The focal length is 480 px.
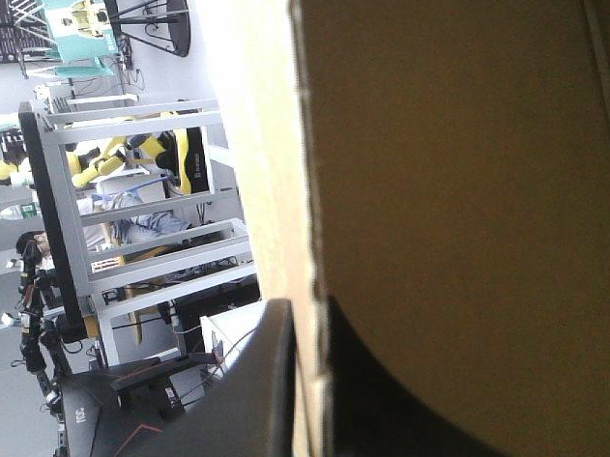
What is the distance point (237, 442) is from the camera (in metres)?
0.06

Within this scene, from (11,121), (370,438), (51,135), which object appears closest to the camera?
(370,438)

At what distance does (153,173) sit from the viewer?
11.542 ft

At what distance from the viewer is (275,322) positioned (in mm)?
100

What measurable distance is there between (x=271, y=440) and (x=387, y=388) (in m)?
0.02

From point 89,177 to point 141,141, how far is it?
15.98 inches

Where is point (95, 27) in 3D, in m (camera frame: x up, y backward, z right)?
(1.158, -2.710, -1.205)

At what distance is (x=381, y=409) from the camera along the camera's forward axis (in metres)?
0.07

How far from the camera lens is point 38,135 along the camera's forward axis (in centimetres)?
164.3

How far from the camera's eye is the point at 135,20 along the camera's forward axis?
3.01m

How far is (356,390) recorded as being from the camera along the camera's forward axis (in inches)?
3.02

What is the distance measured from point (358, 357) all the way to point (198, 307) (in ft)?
6.91

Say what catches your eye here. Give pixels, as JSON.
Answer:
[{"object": "box", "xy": [460, 187]}]

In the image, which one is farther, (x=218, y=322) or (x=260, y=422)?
(x=218, y=322)

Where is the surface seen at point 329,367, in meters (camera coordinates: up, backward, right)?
(-0.024, -0.084, 0.004)

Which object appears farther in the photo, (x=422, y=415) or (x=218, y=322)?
(x=218, y=322)

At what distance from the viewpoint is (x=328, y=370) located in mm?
84
